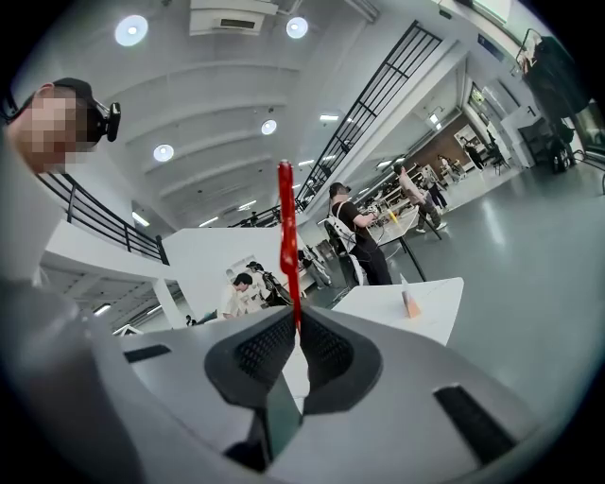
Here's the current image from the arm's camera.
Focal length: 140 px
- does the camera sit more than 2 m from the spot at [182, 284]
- Yes
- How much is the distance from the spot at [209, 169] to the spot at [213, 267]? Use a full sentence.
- The 3D distance between the spot at [209, 169] and the spot at [213, 267] comes to 4.01 m.
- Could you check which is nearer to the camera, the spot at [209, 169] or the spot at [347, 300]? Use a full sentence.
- From the camera's viewpoint, the closer of the spot at [209, 169] and the spot at [347, 300] is the spot at [347, 300].
